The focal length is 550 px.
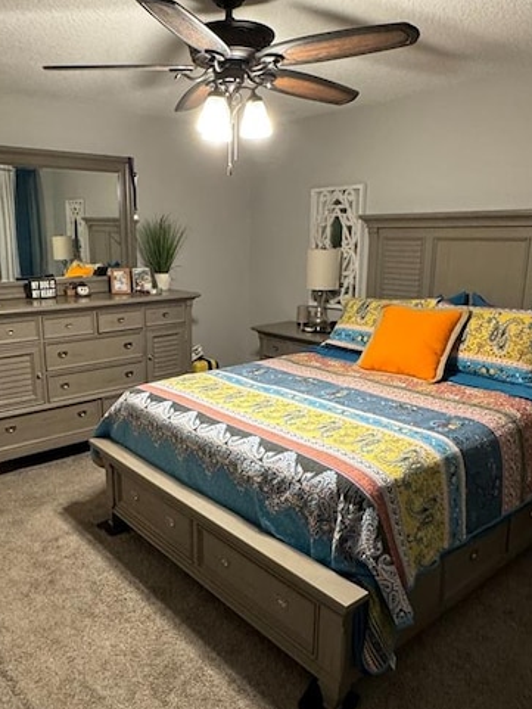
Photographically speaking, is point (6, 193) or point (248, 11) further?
point (6, 193)

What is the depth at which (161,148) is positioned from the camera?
4418mm

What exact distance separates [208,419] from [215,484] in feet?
0.99

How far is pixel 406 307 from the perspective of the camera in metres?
3.38

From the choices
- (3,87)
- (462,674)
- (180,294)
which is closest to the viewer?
(462,674)

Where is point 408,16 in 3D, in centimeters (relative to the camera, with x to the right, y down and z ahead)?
(61, -148, 253)

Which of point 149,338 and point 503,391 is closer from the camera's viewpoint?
point 503,391

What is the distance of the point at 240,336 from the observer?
5.37 metres

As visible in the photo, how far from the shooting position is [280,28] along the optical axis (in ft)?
8.58

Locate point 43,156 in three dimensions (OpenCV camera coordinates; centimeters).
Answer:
(-153, -134, 371)

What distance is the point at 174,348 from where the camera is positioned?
4.21 metres

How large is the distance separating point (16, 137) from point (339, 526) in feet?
11.0

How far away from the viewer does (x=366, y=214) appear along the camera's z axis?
4.20 m

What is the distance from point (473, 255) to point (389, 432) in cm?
182

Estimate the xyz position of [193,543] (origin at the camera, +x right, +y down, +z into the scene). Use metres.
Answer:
(-0.31, 0.79, 2.28)

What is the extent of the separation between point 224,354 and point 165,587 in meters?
3.10

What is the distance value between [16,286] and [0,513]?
5.15 feet

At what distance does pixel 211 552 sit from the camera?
2.21m

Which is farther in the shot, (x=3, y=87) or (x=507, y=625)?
(x=3, y=87)

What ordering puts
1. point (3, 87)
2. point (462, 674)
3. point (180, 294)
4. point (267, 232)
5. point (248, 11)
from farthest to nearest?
point (267, 232)
point (180, 294)
point (3, 87)
point (248, 11)
point (462, 674)

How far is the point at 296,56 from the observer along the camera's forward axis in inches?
81.7

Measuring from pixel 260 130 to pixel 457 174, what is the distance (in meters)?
1.74

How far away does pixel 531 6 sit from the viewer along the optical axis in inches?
96.7
